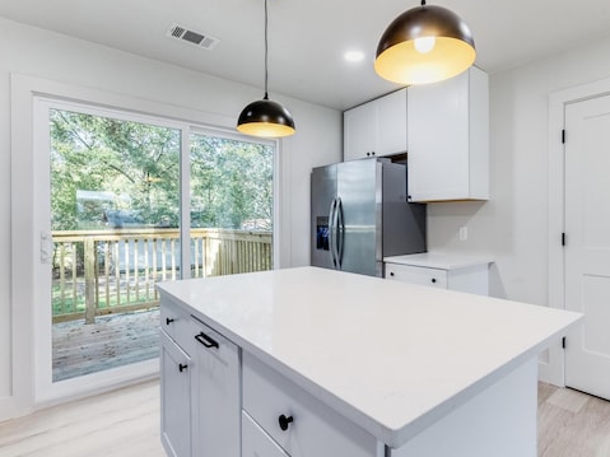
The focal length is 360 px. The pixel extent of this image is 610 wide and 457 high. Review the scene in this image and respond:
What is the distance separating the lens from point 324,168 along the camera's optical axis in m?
3.55

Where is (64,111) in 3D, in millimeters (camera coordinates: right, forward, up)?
(-1668, 2694, 829)

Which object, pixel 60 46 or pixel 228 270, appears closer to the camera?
pixel 60 46

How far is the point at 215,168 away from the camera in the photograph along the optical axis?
336 cm

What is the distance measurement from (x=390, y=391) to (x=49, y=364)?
2.79 m

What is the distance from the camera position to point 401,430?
21.9 inches

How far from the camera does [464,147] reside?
269 centimetres

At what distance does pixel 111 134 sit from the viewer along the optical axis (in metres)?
2.87

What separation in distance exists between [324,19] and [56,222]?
2.27 metres

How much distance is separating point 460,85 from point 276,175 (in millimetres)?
1857

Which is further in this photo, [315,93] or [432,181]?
[315,93]

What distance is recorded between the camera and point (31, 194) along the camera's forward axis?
253 cm

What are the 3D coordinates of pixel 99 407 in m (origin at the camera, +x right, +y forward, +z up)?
(-1.35, 2.59, -1.19)

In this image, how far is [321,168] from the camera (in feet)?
11.8

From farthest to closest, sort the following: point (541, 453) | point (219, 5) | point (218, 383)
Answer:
point (219, 5) → point (541, 453) → point (218, 383)

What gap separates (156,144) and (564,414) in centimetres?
353

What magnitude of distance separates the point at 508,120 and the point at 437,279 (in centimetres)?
144

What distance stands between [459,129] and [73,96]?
2.81 m

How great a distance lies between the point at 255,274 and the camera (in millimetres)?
2127

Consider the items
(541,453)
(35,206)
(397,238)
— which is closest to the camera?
(541,453)

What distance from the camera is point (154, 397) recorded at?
8.79 feet

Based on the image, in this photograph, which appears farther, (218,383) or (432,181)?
(432,181)

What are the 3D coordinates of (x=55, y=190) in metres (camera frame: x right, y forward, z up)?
(-1.70, 2.67, 0.27)
